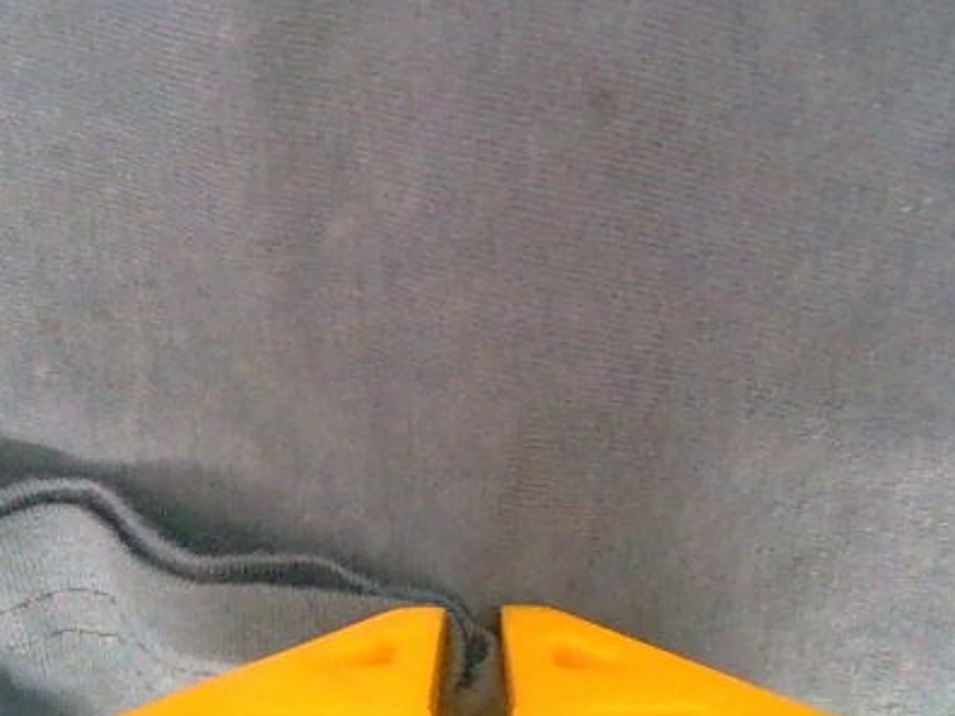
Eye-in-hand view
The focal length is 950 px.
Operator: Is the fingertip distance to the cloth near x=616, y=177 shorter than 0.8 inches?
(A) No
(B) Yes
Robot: A
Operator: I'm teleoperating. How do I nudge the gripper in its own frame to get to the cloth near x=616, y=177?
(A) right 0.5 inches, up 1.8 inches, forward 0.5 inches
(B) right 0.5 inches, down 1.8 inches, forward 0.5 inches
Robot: A
